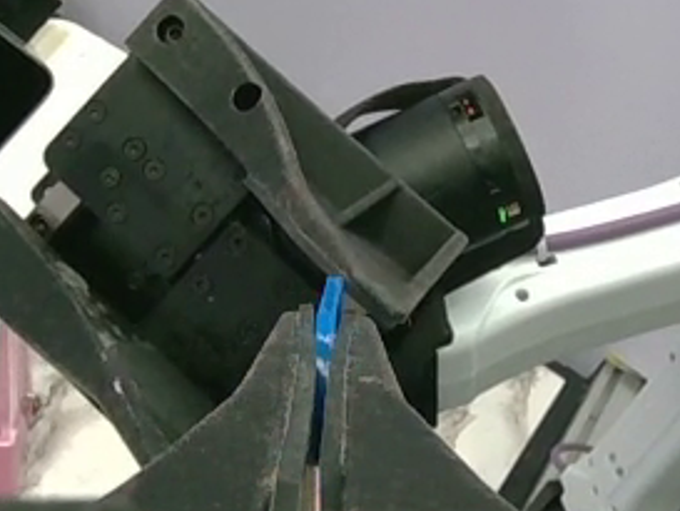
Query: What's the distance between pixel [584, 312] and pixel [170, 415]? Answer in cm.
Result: About 23.1 centimetres.
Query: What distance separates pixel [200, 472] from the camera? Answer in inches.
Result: 3.5 inches or so.
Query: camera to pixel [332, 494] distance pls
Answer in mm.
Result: I'd say 84 millimetres.
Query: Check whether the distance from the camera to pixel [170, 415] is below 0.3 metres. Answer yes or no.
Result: Yes
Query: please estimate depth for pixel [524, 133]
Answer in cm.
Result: Looks like 90.2 centimetres.
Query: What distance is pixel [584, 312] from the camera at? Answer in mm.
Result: Depth: 399 millimetres.
